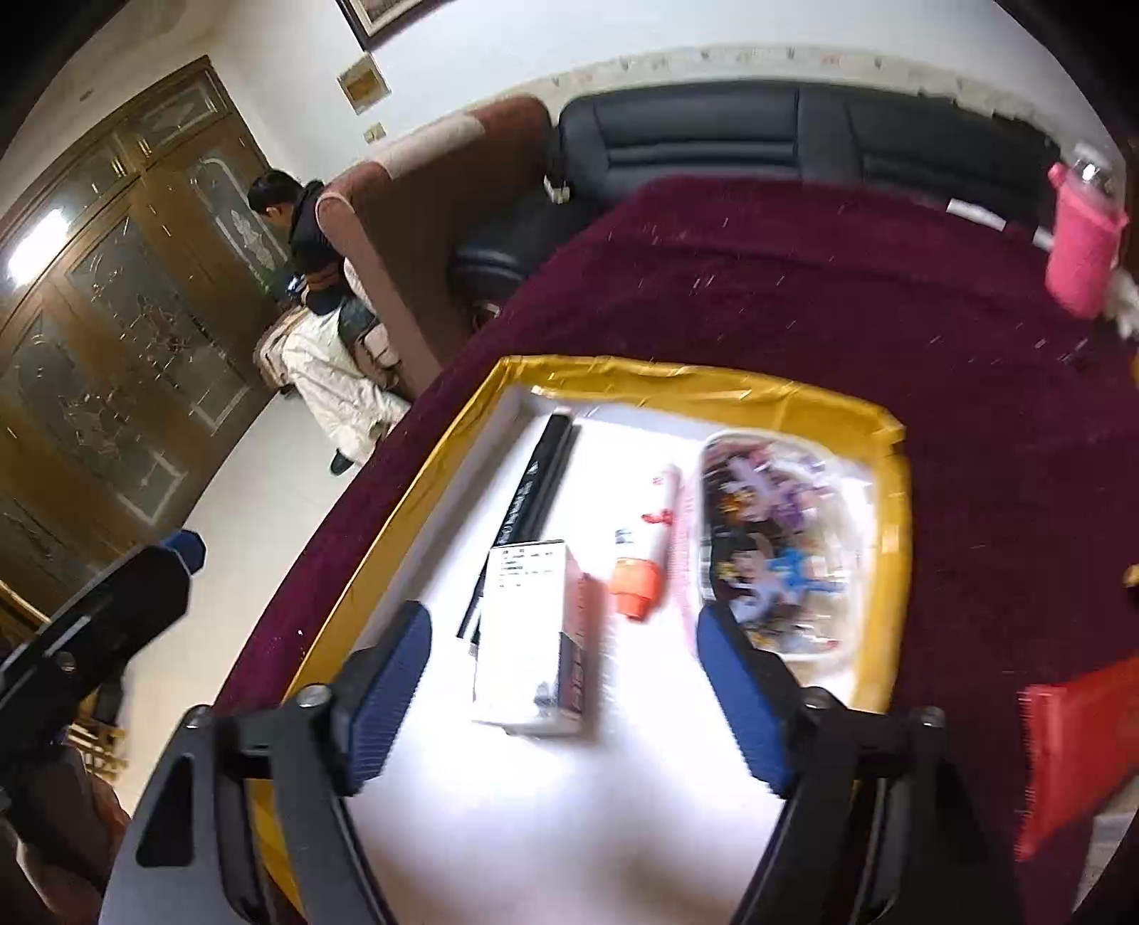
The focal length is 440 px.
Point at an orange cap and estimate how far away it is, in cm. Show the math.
Pixel: (637, 587)
Edges: (626, 615), (643, 560)
Span in the image = sqrt((643 - 626)^2 + (615 - 560)^2) = 58 px
Real span: about 2.4 cm
Depth = focal length * real span / span in the image = 440 * 2.4 / 58 = 18.2 cm
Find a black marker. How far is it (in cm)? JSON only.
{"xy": [530, 492], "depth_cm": 22.5}
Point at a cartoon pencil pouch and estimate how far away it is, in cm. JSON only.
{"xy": [776, 541], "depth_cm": 15.1}
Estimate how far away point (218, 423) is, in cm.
214.8
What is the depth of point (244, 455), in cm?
212.8
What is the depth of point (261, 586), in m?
1.428
